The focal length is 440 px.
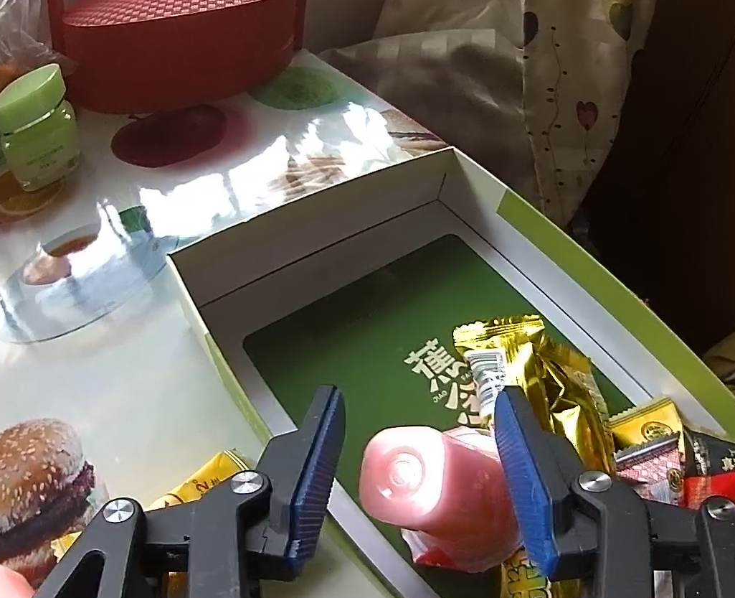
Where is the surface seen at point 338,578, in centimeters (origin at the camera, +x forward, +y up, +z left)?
(12.1, -9.0, 1.1)

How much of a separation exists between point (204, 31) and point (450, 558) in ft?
1.050

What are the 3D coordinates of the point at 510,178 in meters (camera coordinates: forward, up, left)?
(0.518, 0.152, -0.179)

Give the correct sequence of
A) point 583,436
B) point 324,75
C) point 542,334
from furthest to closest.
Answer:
point 324,75 → point 542,334 → point 583,436

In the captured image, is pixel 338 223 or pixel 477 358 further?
pixel 338 223

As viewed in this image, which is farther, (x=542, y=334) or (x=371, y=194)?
(x=371, y=194)

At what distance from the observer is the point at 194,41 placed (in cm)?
24.8

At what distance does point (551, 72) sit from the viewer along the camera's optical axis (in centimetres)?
46.3

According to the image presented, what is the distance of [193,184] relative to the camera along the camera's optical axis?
22.9cm

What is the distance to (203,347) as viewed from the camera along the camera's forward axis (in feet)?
0.524

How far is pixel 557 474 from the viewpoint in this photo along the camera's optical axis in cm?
7.7

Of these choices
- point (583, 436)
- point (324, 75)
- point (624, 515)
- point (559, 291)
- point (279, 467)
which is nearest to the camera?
point (624, 515)

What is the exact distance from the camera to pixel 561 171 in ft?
1.687

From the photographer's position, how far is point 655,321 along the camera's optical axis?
0.156 metres

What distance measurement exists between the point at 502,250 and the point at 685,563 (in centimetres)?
17.3

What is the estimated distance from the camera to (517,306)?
0.641ft

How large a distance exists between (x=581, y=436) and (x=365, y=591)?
90 mm

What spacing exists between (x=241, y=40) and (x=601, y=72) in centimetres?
45.6

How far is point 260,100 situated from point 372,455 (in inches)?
10.84

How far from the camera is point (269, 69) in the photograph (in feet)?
1.033

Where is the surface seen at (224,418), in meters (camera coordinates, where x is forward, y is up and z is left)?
(0.151, -0.043, 0.053)

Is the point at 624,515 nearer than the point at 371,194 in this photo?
Yes

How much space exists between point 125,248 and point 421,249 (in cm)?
14.8
